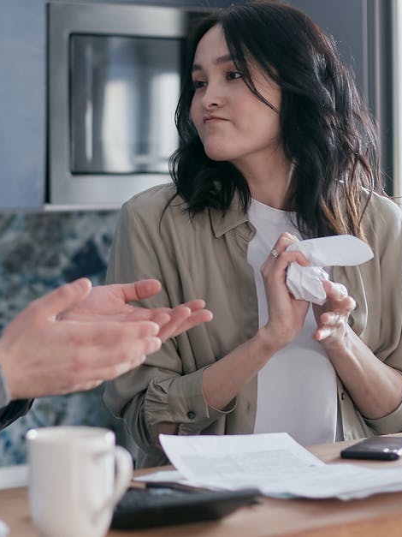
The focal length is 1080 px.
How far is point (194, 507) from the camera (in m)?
1.081
